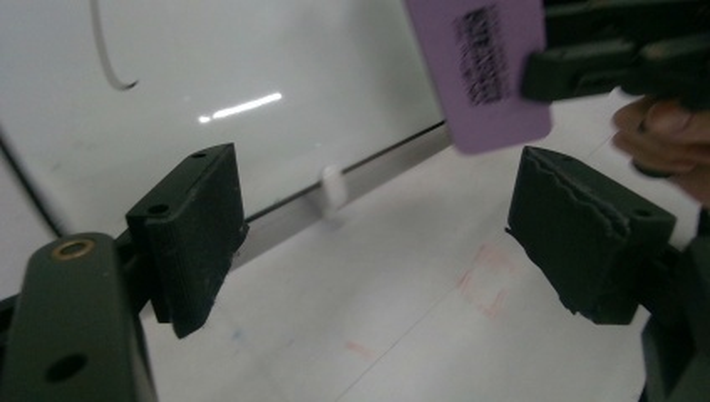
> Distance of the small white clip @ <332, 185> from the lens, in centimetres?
19.5 centimetres
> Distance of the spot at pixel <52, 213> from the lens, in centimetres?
12.2 centimetres
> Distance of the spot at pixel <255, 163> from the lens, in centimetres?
16.9 centimetres
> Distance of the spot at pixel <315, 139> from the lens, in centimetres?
18.9 centimetres
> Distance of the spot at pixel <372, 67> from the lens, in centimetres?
20.7 centimetres
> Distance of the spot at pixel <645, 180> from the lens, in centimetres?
34.5 centimetres
